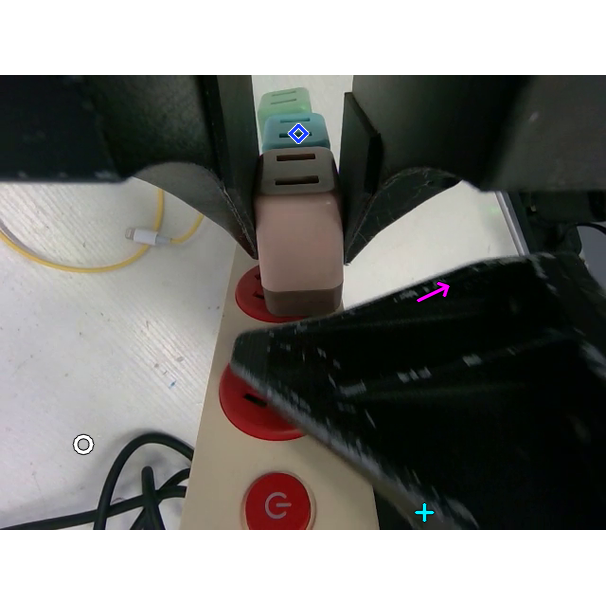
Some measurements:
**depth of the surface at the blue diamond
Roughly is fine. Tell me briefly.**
Roughly 14 cm from the viewpoint.

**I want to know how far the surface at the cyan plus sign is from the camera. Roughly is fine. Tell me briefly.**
The camera is 6 cm from the surface at the cyan plus sign.

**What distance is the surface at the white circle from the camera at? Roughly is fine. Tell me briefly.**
It's 25 cm away.

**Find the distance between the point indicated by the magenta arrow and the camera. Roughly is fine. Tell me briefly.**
Estimated at 9 cm.

